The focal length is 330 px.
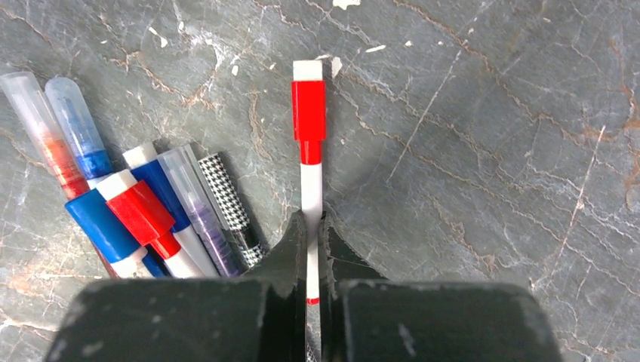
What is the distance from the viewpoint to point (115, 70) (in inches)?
5.45

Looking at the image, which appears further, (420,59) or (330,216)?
(330,216)

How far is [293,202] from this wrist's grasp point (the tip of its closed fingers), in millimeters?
13

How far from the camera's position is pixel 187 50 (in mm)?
135

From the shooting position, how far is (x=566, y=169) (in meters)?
0.14

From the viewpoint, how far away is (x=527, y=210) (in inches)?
5.88

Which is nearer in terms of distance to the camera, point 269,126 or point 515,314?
point 515,314

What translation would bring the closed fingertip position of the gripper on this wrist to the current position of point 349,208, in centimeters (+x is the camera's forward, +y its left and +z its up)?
(0.3, -1.6, 0.4)

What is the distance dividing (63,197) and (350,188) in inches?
5.47

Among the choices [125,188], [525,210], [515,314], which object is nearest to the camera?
[515,314]

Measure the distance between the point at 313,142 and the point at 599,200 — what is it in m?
0.13

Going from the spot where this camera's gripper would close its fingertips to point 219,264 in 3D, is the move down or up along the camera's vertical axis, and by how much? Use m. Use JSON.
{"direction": "down", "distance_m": 0.022}

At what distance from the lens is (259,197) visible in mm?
152

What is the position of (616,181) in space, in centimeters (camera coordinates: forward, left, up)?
(14.4, -13.3, 0.0)

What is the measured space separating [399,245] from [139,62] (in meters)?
0.14

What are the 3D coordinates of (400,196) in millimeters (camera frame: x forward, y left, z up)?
(150, -38, -7)

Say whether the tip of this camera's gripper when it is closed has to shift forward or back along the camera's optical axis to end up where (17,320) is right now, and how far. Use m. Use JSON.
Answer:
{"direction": "forward", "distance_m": 0.030}

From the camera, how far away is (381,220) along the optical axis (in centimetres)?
15.4

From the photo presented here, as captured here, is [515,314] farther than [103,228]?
No

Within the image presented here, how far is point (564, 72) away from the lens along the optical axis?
0.432ft

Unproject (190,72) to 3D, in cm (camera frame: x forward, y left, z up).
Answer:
(13.7, 5.4, 4.7)

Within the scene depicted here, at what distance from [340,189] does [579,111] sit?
0.348 feet

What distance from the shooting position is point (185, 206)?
14.5 cm

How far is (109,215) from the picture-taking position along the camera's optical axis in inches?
5.27

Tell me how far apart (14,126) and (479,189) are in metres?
0.21

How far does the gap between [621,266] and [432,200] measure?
99 mm

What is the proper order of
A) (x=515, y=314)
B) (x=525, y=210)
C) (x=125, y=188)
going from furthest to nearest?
1. (x=525, y=210)
2. (x=125, y=188)
3. (x=515, y=314)
